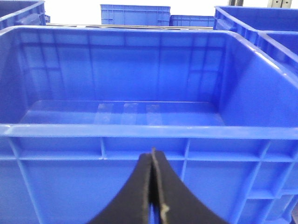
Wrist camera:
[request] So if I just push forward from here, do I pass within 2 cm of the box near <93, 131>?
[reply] no
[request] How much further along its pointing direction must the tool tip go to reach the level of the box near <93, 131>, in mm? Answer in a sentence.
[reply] Measured along the approach axis, the fingertips are short of the box near <93, 131> by 60 mm.
